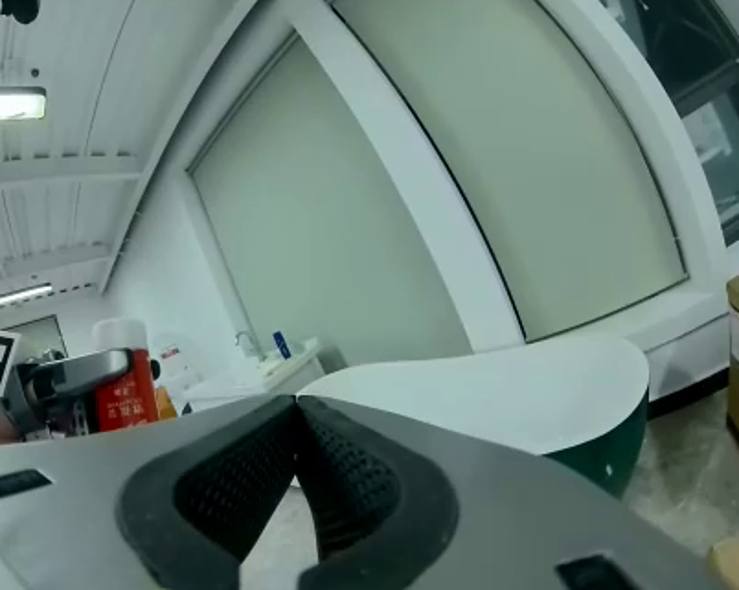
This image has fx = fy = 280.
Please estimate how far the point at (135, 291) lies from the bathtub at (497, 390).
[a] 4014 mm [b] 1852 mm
a
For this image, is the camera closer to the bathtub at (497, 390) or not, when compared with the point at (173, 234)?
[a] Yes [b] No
a
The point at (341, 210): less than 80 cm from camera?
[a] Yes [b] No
b
